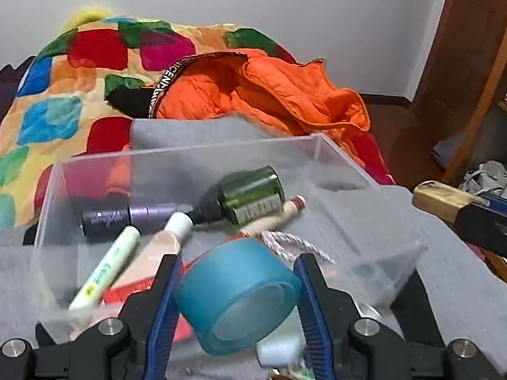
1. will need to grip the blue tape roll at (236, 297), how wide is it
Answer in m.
0.04
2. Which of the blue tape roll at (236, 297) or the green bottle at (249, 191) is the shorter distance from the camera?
blue tape roll
